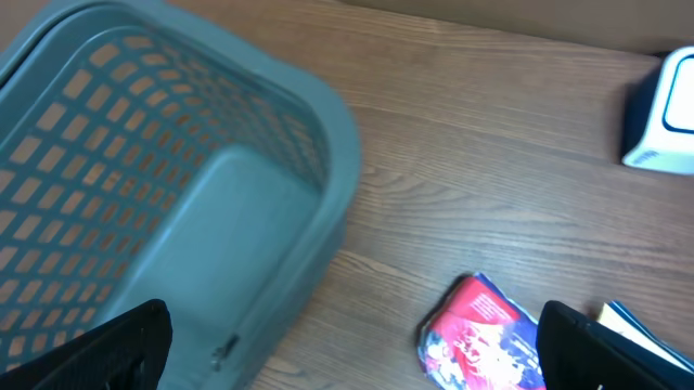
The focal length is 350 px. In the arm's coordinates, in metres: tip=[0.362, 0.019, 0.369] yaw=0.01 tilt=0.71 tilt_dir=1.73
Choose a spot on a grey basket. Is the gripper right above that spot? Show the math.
Grey basket: at (179, 160)
Going straight down, the gripper lands at: (382, 293)
Offset right in the image ~ -0.262 m
Offset up in the image ~ 0.167 m
Image right, in the arm's axes = (cos(yaw), sin(yaw)) = (cos(0.01), sin(0.01)) = (1.000, 0.010)
Image up, in the arm's axes = (-sin(yaw), cos(yaw)) = (-0.010, 1.000)
Move = offset right * image right + offset up * image up = -0.262 * (1.000, 0.010) + 0.167 * (-0.010, 1.000) = (-0.264, 0.164) m
New position = tip + move = (0.362, 0.019) + (-0.264, 0.164) = (0.098, 0.183) m
Distance to move = sqrt((-0.264)**2 + 0.164**2) = 0.311 m
Lined up (within 0.02 m)? 0.311 >= 0.02, so no
